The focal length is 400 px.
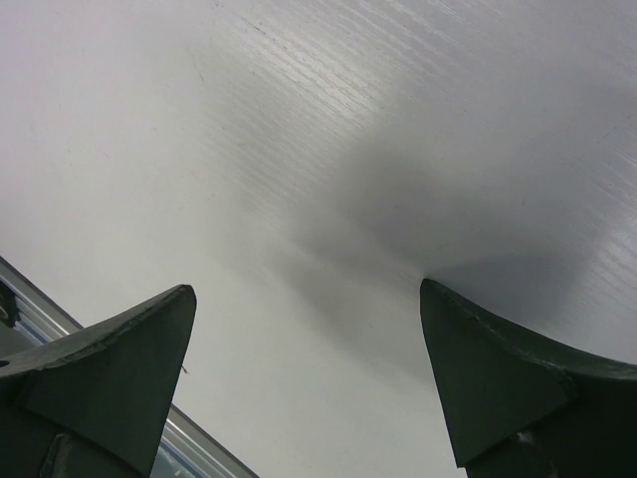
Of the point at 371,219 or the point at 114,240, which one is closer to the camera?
the point at 371,219

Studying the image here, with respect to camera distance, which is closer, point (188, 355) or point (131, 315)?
point (131, 315)

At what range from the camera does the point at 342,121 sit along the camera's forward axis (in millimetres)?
125

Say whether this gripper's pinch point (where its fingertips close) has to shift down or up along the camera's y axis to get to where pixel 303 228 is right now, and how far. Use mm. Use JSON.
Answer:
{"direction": "up", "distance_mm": 24}

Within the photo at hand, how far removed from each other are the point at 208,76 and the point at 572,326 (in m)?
0.149

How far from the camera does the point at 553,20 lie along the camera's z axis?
9.0cm

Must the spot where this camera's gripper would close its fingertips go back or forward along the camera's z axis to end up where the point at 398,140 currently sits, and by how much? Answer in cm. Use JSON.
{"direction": "back", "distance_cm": 2.9}

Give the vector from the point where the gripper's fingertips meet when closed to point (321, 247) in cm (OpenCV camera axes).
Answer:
(0.6, -1.7, 0.6)

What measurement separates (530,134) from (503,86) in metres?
0.015

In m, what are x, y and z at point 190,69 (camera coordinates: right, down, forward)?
(-0.047, -0.062, 0.141)

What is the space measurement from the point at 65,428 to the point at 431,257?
111 mm

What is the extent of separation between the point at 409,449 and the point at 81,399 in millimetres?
169

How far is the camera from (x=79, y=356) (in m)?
0.081

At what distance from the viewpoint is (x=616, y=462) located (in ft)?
0.182

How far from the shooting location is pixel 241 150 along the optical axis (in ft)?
0.488

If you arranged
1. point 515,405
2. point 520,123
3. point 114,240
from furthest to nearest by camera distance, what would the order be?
point 114,240 > point 520,123 > point 515,405

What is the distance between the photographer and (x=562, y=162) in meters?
0.104

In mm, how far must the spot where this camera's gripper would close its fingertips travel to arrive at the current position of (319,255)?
17

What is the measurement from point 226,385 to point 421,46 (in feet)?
0.730

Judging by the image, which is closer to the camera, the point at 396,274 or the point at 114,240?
the point at 396,274

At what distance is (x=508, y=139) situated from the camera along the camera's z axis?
10.7cm

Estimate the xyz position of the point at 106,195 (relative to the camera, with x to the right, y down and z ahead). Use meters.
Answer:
(-0.111, -0.024, 0.203)

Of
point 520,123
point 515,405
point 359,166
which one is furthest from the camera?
point 359,166

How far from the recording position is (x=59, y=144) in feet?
0.657

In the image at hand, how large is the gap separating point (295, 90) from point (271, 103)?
0.011 meters

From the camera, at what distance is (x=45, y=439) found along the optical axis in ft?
0.227

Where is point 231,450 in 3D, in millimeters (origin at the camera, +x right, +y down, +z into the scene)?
(-69, 161, 301)
